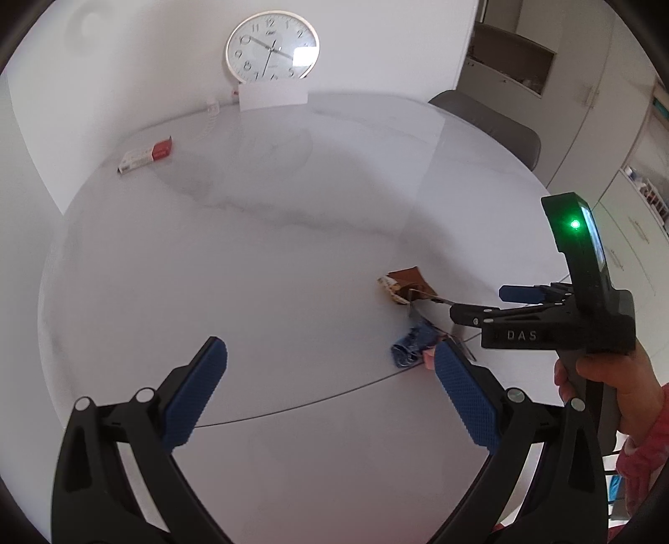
### Estimate depth: the spot at x=416, y=453.
A) 4.4 inches
B) 7.6 inches
B

### Estimate depth: the spot at x=280, y=357.
A) 9.4 inches
B) 18.3 inches
A

### Estimate depth: the spot at x=489, y=137.
A) 17.5 inches
B) 26.5 inches
C) 40.3 inches
B

### Estimate depth: the spot at x=356, y=75.
A) 25.6 inches
B) 49.6 inches
C) 6.8 inches
D) 13.2 inches
A

### Estimate depth: the spot at x=541, y=314.
A) 1.2 inches
B) 5.5 inches
C) 2.6 inches
D) 0.6 inches
B

### Estimate depth: the spot at x=425, y=306.
A) 18.9 inches
B) 6.8 inches
C) 11.3 inches
C

### Depth to the spot at x=353, y=207, please.
A) 26.8 inches
B) 7.9 inches
C) 14.6 inches
D) 49.3 inches
C

